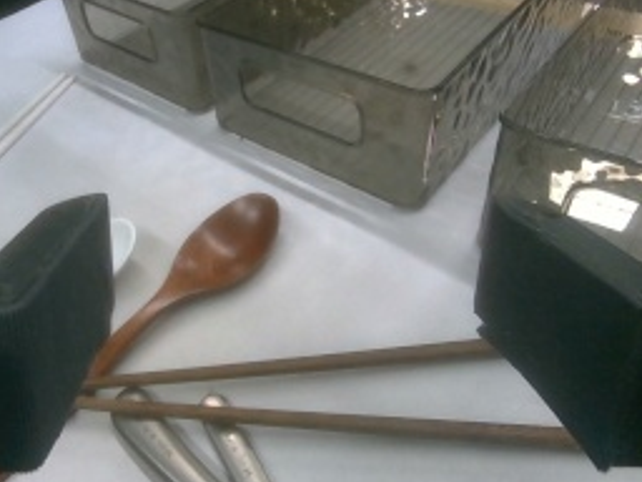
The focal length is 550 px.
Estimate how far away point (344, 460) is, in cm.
20.4
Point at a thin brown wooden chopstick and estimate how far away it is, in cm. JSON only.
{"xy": [457, 350], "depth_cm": 22.8}
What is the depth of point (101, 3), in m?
0.383
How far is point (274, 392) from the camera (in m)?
0.227
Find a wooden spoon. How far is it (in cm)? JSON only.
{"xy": [221, 257], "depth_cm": 26.4}
